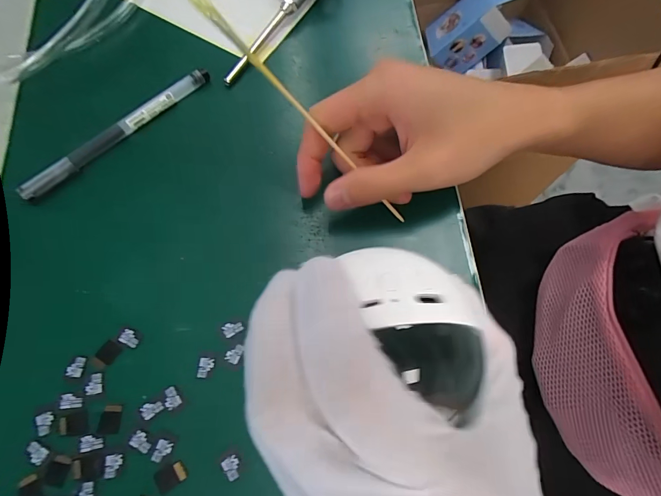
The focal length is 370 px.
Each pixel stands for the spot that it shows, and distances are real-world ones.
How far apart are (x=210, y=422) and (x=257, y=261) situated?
0.094 metres

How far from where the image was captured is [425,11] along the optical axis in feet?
3.020

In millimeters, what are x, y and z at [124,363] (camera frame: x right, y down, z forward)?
(-117, 66, 212)

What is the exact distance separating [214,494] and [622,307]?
1.066ft

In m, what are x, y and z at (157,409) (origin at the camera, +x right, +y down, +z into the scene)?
(-0.095, 0.088, 0.204)

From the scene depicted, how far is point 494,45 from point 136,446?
105.4 cm

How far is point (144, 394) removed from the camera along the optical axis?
0.677 ft

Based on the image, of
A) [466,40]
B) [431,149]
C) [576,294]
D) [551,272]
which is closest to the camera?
[431,149]

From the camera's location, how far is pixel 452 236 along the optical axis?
0.252m

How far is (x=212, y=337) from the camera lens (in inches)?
8.54

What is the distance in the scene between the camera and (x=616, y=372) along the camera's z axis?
0.977ft

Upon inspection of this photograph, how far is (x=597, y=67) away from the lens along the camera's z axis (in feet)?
1.889

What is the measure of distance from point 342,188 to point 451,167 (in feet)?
0.201

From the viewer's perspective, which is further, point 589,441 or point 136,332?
point 589,441

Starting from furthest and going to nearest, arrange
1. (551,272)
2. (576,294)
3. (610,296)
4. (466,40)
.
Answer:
1. (466,40)
2. (551,272)
3. (576,294)
4. (610,296)

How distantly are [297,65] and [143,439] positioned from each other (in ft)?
0.873

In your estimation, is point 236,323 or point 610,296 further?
point 610,296

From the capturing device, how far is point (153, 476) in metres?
0.194

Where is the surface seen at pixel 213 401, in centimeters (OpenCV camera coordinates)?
(-6.4, 8.5, 20.4)

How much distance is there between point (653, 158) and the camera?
0.300m

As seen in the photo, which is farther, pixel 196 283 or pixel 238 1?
pixel 238 1

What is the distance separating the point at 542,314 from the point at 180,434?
34.2 cm

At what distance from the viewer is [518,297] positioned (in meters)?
0.393
